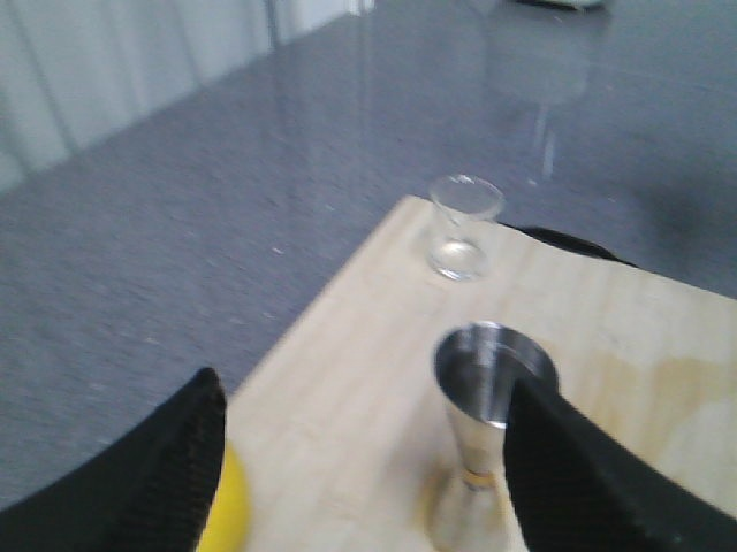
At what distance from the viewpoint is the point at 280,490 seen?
0.293m

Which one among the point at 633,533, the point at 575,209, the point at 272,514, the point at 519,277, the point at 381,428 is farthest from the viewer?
the point at 575,209

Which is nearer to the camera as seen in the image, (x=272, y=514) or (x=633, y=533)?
(x=633, y=533)

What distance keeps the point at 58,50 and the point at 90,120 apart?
7.4 centimetres

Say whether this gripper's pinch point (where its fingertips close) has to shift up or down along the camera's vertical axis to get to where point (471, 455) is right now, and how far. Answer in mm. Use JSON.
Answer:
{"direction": "down", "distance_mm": 52}

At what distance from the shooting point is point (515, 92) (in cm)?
72.5

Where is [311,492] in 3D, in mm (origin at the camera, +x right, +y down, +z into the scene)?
(-30, 123, 292)

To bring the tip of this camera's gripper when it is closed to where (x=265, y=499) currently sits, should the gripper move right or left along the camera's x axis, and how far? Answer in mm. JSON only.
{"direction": "left", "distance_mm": 52}

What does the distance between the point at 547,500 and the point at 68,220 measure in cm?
49.4

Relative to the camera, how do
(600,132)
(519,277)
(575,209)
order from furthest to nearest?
(600,132) → (575,209) → (519,277)

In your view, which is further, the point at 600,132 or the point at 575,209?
the point at 600,132

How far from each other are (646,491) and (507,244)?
0.387 metres

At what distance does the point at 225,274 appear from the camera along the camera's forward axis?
0.444 m

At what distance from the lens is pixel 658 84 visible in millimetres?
756

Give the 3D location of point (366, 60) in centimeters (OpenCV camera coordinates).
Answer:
(-0.4, -26.6, 78.6)

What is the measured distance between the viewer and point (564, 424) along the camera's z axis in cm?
9.4

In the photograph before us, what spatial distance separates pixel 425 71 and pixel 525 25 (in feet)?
0.849

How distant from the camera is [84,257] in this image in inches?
17.85

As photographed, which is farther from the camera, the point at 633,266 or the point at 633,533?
the point at 633,266

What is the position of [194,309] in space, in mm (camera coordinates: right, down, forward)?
(-127, 42, 413)

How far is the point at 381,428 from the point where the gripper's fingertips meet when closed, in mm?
217

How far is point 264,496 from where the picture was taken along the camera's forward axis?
11.43 inches

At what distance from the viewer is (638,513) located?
7.1cm

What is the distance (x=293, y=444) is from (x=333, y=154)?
1.146ft

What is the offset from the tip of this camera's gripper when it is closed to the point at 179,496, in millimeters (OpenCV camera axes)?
(-29, 4, -29)

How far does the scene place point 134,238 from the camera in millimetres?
474

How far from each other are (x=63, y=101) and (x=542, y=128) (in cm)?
50.7
